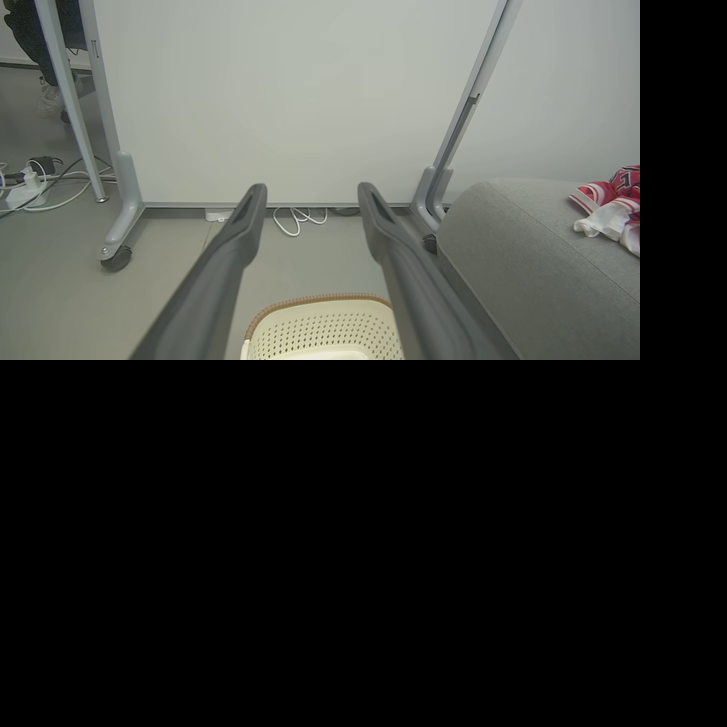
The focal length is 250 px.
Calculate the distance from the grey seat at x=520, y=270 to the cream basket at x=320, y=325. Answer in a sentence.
A straight line from the grey seat at x=520, y=270 to the cream basket at x=320, y=325 would be 15.7 inches long.
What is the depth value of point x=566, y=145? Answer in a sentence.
Seen from the camera, point x=566, y=145 lies at a depth of 36.3 inches.
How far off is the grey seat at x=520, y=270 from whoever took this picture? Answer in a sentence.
The depth of the grey seat at x=520, y=270 is 17.8 inches.
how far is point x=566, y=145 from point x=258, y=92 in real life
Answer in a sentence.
A string stretched from point x=258, y=92 to point x=566, y=145 would measure 46.4 inches.
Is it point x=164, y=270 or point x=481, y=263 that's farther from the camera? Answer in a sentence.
Between point x=164, y=270 and point x=481, y=263, the more distant from the lens is point x=164, y=270.
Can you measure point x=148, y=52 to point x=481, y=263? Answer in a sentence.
The distance separating point x=148, y=52 and point x=481, y=263 is roughly 35.1 inches.
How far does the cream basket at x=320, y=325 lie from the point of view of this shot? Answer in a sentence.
Looking through the camera, the cream basket at x=320, y=325 is about 18.8 inches away.
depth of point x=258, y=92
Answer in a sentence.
Point x=258, y=92 sits 24.8 inches from the camera.
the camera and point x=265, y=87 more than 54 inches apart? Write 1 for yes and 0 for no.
0
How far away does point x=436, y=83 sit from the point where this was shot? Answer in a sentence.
Looking through the camera, point x=436, y=83 is about 28.0 inches away.
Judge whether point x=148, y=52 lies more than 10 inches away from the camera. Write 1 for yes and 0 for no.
1
